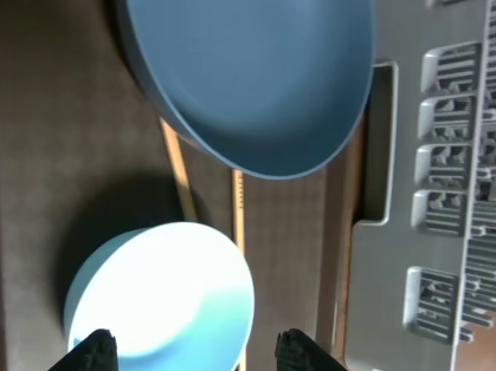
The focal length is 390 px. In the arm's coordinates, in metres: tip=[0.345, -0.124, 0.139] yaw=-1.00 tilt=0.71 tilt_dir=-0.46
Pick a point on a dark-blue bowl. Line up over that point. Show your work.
Dark-blue bowl: pixel (253, 66)
Going straight down, the gripper lands at: (35, 248)
Error right in the image ≈ 0.157 m
Error up in the image ≈ 0.120 m
Image right, in the arm's axes = (cos(yaw), sin(yaw)) = (cos(-1.00), sin(-1.00)) = (0.540, -0.841)
Image up, in the arm's axes = (-sin(yaw), cos(yaw)) = (0.841, 0.540)
Move = error right × image right + error up × image up = 0.157 × (0.540, -0.841) + 0.120 × (0.841, 0.540) = (0.186, -0.067) m
Target = tip + move = (0.345, -0.124) + (0.186, -0.067) = (0.531, -0.191) m
Length of the move = √(0.186² + (-0.067)²) = 0.198 m
Lined up already (within 0.02 m)? 0.198 ≥ 0.02, so no
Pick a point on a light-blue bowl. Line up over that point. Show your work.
Light-blue bowl: pixel (180, 323)
Going straight down, the gripper lands at: (35, 248)
Error right in the image ≈ 0.094 m
Error up in the image ≈ -0.063 m
Image right, in the arm's axes = (cos(yaw), sin(yaw)) = (cos(-1.00), sin(-1.00)) = (0.540, -0.841)
Image up, in the arm's axes = (-sin(yaw), cos(yaw)) = (0.841, 0.540)
Move = error right × image right + error up × image up = 0.094 × (0.540, -0.841) + (-0.063) × (0.841, 0.540) = (-0.002, -0.113) m
Target = tip + move = (0.345, -0.124) + (-0.002, -0.113) = (0.343, -0.237) m
Length of the move = √((-0.002)² + (-0.113)²) = 0.113 m
Lined up already (within 0.02 m)? 0.113 ≥ 0.02, so no
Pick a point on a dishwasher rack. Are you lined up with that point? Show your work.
Dishwasher rack: pixel (474, 53)
Going straight down, the gripper lands at: (35, 248)
Error right in the image ≈ 0.306 m
Error up in the image ≈ 0.138 m
Image right, in the arm's axes = (cos(yaw), sin(yaw)) = (cos(-1.00), sin(-1.00)) = (0.540, -0.841)
Image up, in the arm's axes = (-sin(yaw), cos(yaw)) = (0.841, 0.540)
Move = error right × image right + error up × image up = 0.306 × (0.540, -0.841) + 0.138 × (0.841, 0.540) = (0.281, -0.183) m
Target = tip + move = (0.345, -0.124) + (0.281, -0.183) = (0.626, -0.307) m
Length of the move = √(0.281² + (-0.183)²) = 0.335 m
Lined up (within 0.02 m)? 0.335 ≥ 0.02, so no
